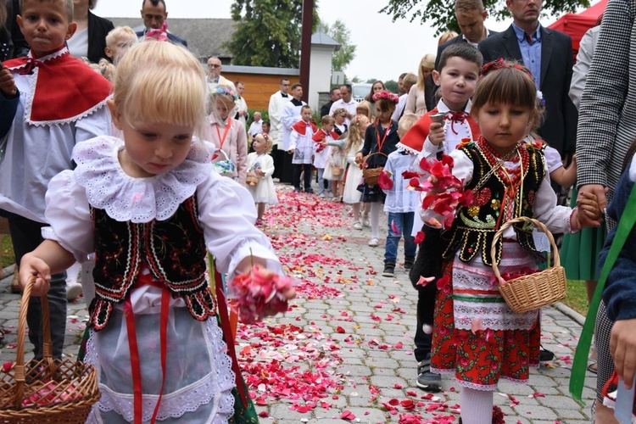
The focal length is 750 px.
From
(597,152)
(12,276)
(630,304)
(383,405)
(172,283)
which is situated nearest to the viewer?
(630,304)

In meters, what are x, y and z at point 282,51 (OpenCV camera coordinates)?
(-3.10, -14.14, 65.56)

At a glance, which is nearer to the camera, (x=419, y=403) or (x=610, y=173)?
(x=610, y=173)

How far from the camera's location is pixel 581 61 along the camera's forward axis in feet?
16.8

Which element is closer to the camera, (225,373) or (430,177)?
(225,373)

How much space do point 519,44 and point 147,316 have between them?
12.9ft

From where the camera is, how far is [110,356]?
247cm

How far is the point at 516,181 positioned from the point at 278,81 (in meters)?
23.2

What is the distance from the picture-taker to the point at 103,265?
2.51 meters

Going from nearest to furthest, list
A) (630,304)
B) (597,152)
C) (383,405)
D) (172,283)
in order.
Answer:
(630,304)
(172,283)
(597,152)
(383,405)

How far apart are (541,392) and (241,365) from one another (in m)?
1.94

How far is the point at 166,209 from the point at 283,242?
25.8ft

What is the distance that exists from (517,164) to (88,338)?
214 centimetres

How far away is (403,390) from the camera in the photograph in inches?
184

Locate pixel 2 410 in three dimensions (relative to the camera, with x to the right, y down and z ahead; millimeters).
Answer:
(-874, 549, 2066)

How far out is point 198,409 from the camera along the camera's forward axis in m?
2.48

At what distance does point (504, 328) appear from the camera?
11.6 feet

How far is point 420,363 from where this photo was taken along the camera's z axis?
4781 mm

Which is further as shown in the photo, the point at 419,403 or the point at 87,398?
the point at 419,403

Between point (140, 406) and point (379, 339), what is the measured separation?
11.7ft

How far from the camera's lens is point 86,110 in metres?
3.97

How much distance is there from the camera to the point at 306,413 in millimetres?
4223

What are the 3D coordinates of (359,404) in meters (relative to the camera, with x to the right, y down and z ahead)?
(0.25, 1.14, 4.41)
